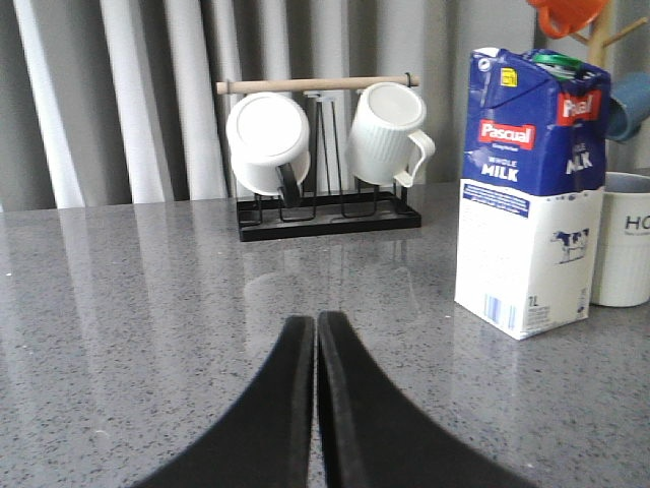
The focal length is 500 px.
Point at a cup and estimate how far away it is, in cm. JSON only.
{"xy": [391, 112], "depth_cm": 54.2}
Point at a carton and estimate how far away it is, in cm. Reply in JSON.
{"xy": [533, 163], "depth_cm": 32.9}
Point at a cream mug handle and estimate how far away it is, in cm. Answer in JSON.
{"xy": [423, 141], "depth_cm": 53.5}
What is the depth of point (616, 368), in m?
0.329
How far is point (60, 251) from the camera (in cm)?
55.9
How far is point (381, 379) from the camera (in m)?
0.083
